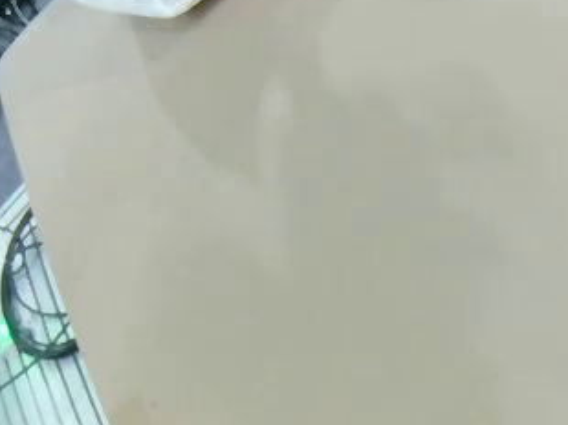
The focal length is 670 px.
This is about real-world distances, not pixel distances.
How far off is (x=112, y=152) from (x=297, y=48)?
0.690 ft

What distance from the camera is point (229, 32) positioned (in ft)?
2.19

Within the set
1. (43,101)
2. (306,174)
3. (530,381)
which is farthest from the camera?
(43,101)

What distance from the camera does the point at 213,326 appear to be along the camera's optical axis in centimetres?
51.8

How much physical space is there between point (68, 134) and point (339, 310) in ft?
1.29

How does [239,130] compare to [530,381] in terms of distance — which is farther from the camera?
[239,130]

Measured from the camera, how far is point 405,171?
508 mm

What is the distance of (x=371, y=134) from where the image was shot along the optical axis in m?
0.54

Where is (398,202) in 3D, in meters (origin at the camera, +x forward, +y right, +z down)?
(0.498, 0.086, -0.008)

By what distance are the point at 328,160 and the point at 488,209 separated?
0.462 ft

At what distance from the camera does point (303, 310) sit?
1.610 ft

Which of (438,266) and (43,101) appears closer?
(438,266)

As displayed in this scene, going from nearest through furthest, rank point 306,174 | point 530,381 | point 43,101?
point 530,381, point 306,174, point 43,101

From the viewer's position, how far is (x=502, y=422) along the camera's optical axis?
393mm

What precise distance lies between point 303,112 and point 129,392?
0.28m

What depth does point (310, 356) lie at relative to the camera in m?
0.47

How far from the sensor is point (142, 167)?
2.070ft

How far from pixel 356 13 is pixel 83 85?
326 mm

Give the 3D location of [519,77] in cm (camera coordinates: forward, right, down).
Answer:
(50.4, 18.5, -11.2)

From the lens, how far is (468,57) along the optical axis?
21.01 inches

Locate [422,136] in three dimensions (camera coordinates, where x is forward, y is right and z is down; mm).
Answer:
(516, 107, -61)

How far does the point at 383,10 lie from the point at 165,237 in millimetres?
284

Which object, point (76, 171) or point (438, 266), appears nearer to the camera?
point (438, 266)
